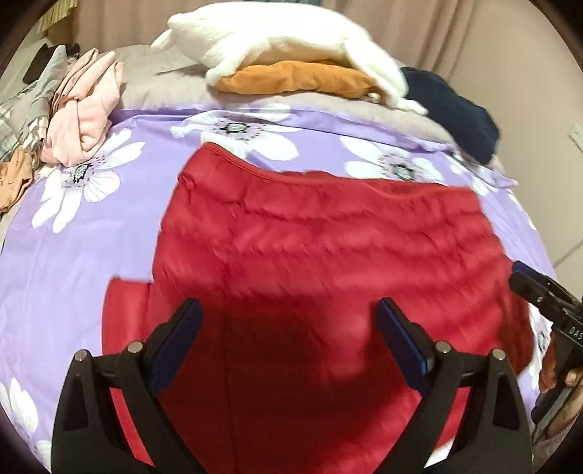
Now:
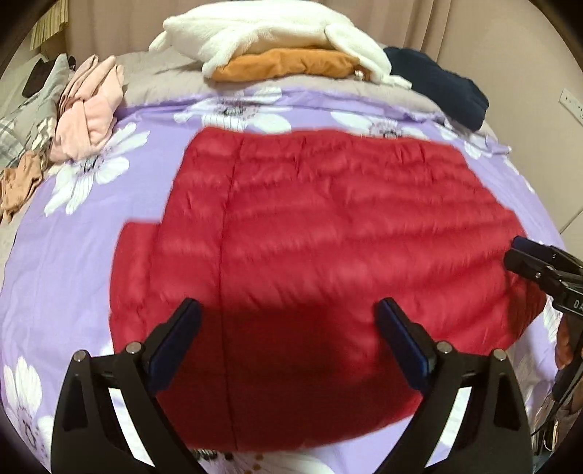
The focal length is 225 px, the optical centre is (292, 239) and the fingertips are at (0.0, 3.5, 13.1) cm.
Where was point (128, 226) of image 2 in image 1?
[115, 282]
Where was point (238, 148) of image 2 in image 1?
[238, 181]
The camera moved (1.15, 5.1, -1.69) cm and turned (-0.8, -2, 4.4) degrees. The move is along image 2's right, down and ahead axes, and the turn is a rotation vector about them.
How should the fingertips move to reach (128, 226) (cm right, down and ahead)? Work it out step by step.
In image 1: (115, 282)
Lens distortion: too large to triangulate
Estimated depth ≈ 14.8 cm
Right of the camera ≈ -13.5 cm
Down from the camera ≈ -1.0 cm
Offset = (right, down, depth) - fingertips = (-13.5, -1.0, 14.8) - (0.0, 3.5, 13.1) = (-13.5, -4.5, 1.7) cm
Is that point where the fingertips would close? no
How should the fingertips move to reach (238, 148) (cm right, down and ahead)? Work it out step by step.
In image 1: (238, 181)
Lens distortion: too large to triangulate
Estimated depth ≈ 19.1 cm
Right of the camera ≈ -5.0 cm
Down from the camera ≈ -8.4 cm
Offset = (right, down, depth) - fingertips = (-5.0, -8.4, 19.1) - (0.0, 3.5, 13.1) = (-5.0, -11.9, 6.0) cm
Is that point where the fingertips would close? no
